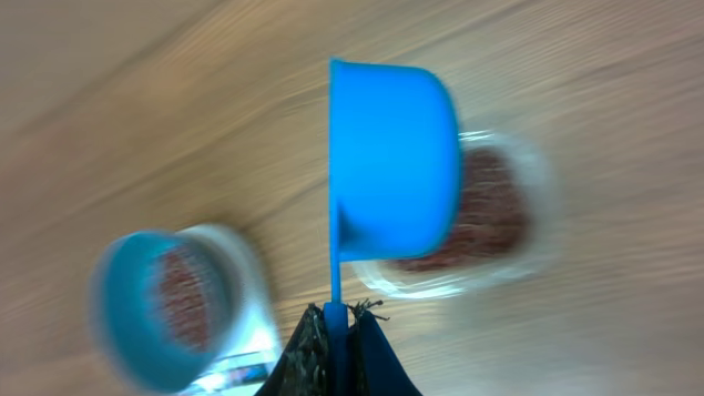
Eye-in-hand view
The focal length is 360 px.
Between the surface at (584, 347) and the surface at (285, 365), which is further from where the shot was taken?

The surface at (584, 347) is the more distant one.

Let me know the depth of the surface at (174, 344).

Its depth is about 0.412 meters.

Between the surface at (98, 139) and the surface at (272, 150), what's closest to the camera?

Pretty sure it's the surface at (272, 150).

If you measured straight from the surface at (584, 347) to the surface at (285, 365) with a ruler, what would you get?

I'd say 0.355 meters.

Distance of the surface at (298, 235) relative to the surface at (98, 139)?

I'd say 0.358 meters.

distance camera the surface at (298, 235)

0.415 meters.

